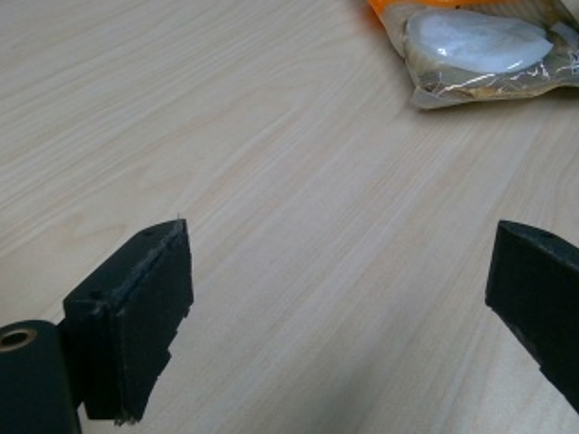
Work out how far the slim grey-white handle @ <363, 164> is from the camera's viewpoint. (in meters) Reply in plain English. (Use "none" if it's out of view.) none
